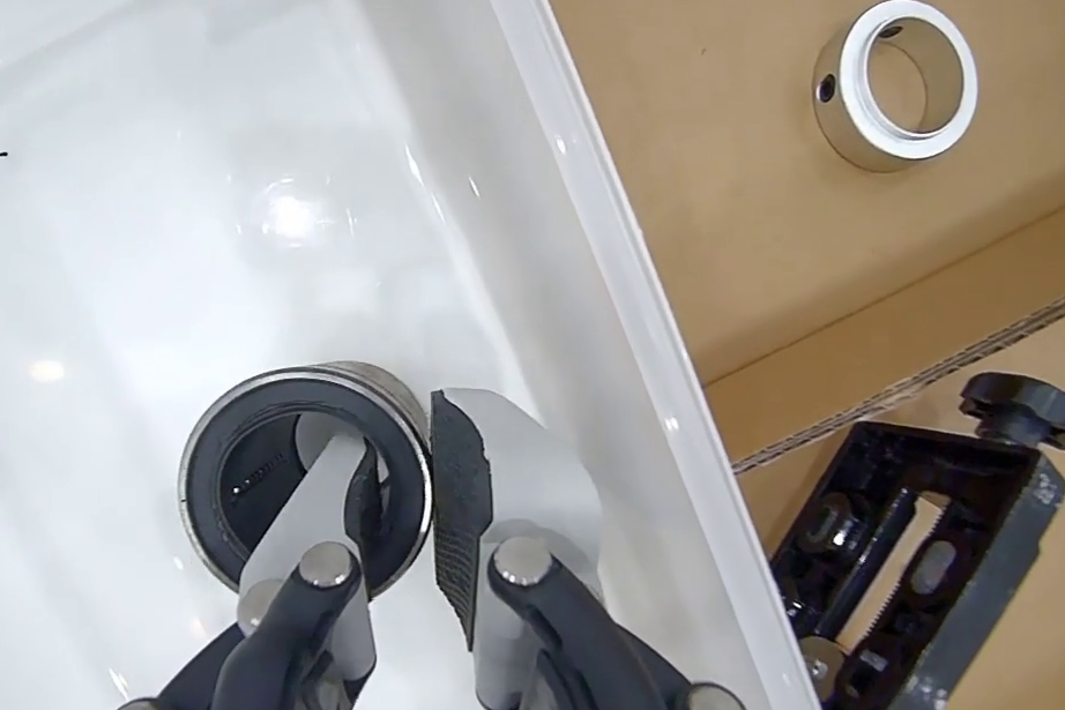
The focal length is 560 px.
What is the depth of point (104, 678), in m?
0.190
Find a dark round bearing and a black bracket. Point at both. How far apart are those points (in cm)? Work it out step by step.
Dark round bearing: at (210, 490), depth ≈ 12.4 cm
Black bracket: at (915, 592), depth ≈ 14.0 cm
Gap across the image ≈ 17.9 cm
Depth gap = 14.0 − 12.4 = 1.6 cm
Straight-line distance = √(gap across the image² + depth gap²) = √(17.9² + 1.6²) = 18.0 cm
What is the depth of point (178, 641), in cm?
18.8
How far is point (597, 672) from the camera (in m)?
0.072
